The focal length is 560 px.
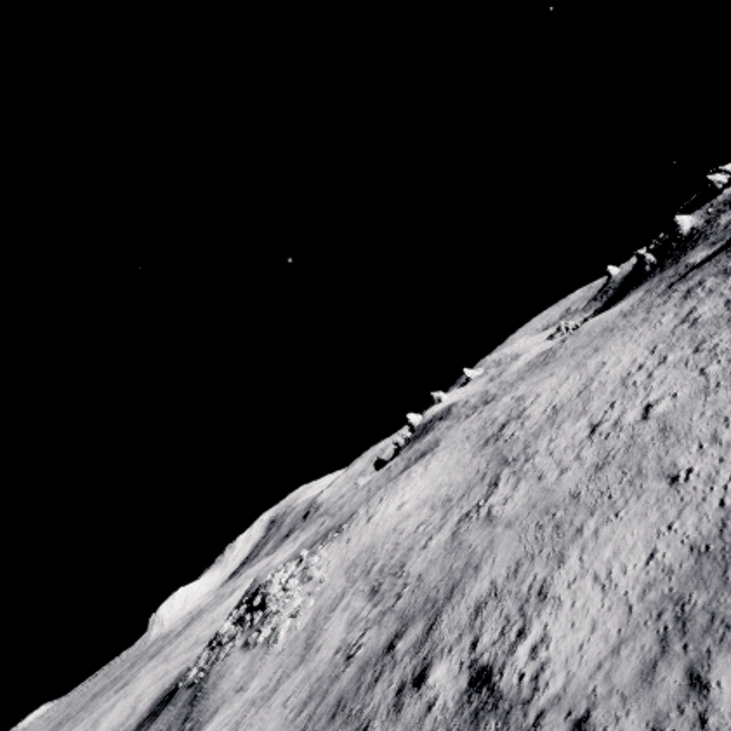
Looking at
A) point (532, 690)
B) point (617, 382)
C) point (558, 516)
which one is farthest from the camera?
point (617, 382)

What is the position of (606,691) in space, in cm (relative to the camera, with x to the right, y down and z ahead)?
(580, 791, 1318)

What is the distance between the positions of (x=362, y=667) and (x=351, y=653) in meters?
2.06

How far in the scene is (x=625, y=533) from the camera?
18812mm

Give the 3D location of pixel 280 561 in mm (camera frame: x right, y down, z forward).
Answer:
(-8512, 19733, 54053)

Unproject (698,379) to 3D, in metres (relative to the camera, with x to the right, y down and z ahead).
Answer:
(15.00, 0.74, 25.63)

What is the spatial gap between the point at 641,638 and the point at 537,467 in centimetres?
1575

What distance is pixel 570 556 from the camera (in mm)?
19883

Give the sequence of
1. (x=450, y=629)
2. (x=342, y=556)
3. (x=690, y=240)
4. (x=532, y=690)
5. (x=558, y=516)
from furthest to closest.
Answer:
(x=690, y=240) → (x=342, y=556) → (x=558, y=516) → (x=450, y=629) → (x=532, y=690)

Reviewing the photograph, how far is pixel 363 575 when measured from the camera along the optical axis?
3301 centimetres

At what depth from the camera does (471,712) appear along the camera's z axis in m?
15.9

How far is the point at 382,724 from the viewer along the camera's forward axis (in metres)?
18.4

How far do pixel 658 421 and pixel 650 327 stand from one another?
16.1 m

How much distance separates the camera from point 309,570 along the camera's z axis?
3871 cm

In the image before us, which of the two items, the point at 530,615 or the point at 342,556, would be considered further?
the point at 342,556

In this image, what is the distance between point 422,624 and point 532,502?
7717 millimetres

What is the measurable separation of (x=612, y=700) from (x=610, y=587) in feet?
14.7

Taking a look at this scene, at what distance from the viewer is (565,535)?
21416 mm

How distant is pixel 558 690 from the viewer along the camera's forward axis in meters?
14.4

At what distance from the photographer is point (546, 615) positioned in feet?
58.2

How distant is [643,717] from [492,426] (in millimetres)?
32633

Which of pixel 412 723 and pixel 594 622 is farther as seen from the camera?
pixel 412 723

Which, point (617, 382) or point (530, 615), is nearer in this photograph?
point (530, 615)
